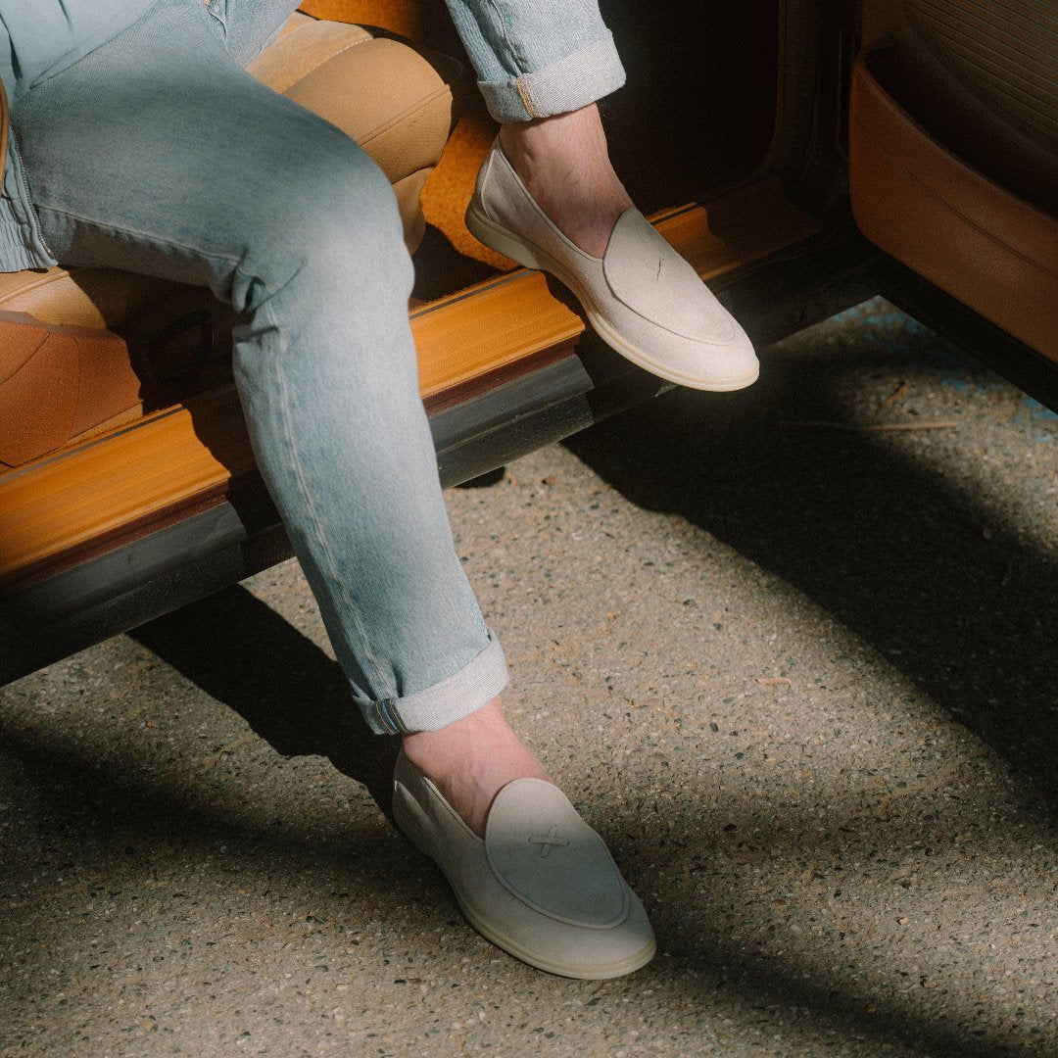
What's the distance from my viewpoint to the rolled denim cuff located at column 556, row 84? (in feet) Answer: 4.5
What's the depth to the suede loafer on car step located at column 619, row 286? (in feet) Answer: 4.6
Need depth of the cream rubber sole located at column 589, row 305 from the camera. (in feet) Answer: 4.7
what is distance of the point at column 519, row 52 to the camera
(in feet) Answer: 4.5
What's the z-distance of the point at column 264, row 617 from the camera? (in feet) Answer: 5.3
